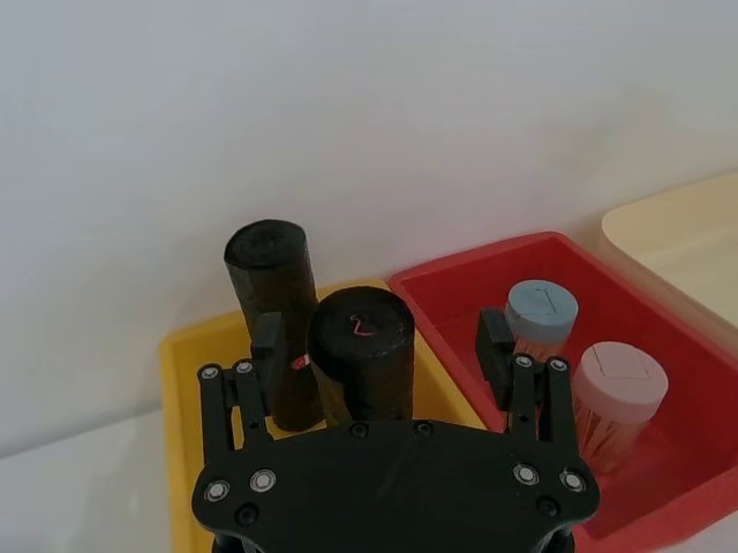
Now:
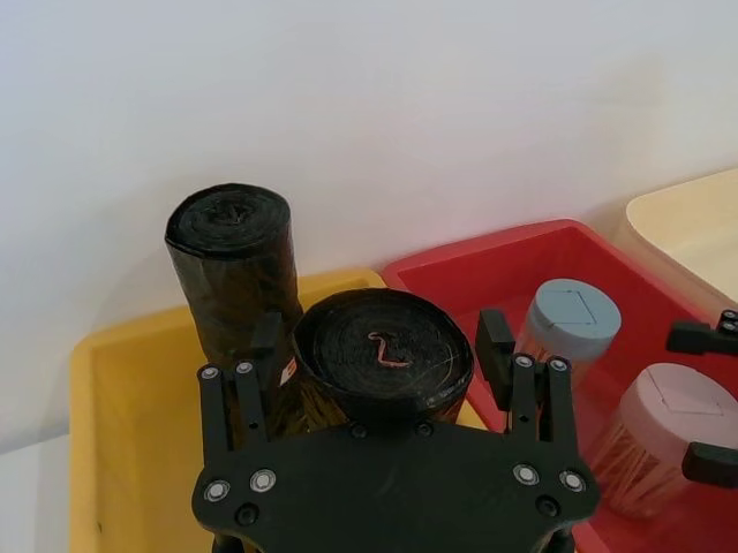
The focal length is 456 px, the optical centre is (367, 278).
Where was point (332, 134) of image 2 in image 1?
[340, 177]
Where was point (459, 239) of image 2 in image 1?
[455, 251]
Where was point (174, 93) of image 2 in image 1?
[227, 160]
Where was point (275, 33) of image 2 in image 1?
[294, 114]
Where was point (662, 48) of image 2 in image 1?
[614, 87]
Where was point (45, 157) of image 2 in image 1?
[144, 208]
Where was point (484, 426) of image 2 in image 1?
[460, 392]
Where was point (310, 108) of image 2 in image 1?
[323, 161]
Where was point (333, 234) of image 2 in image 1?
[348, 252]
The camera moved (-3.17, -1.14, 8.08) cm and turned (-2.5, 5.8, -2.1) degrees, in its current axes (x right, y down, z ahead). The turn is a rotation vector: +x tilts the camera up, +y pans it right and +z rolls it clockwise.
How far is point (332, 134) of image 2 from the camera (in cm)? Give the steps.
Match in image 1: (340, 177)
Lens distortion: small
Corrected for the turn = (340, 177) rotated by (2.5, -5.8, 2.1) degrees = (297, 153)
Parallax in x = 297 − 332 = -35 px
Pixels from centre = 297 − 367 = -70 px
Depth = (focal length × move right − pixels from centre × move ahead) ÷ parallax = (456 × (-3.17) − (-70) × 8.08) ÷ (-35) = (-1445.52 − (-565.6)) ÷ (-35) = -879.92 ÷ (-35) = 25.1 cm
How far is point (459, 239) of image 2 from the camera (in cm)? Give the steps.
Match in image 1: (455, 251)
Lens distortion: small
Corrected for the turn = (455, 251) rotated by (2.5, -5.8, 2.1) degrees = (409, 234)
Parallax in x = 409 − 459 = -50 px
Pixels from centre = 409 − 367 = 42 px
Depth = (focal length × move right − pixels from centre × move ahead) ÷ parallax = (456 × (-3.17) − 42 × 8.08) ÷ (-50) = (-1445.52 − 339.36) ÷ (-50) = -1784.88 ÷ (-50) = 35.7 cm
